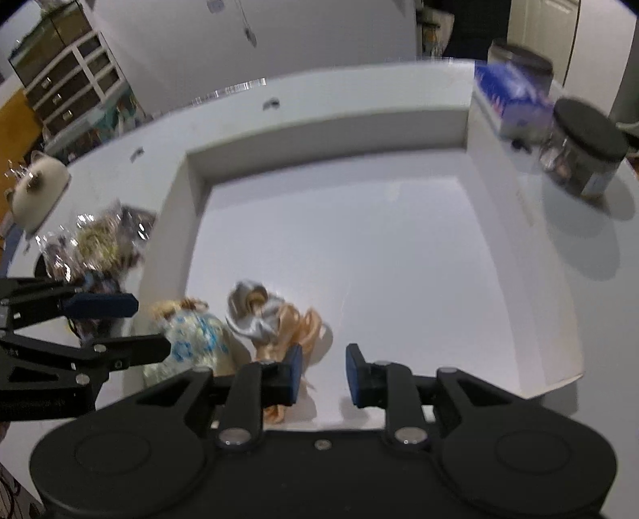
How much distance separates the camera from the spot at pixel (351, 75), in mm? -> About 422 mm.
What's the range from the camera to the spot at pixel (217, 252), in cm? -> About 28.3 cm.
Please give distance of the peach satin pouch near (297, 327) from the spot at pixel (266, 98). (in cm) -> About 39.0 cm.
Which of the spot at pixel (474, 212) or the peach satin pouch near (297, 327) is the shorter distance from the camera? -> The peach satin pouch near (297, 327).
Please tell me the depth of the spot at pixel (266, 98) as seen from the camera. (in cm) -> About 43.1 cm.
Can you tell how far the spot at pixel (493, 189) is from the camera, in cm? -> About 24.7 cm.
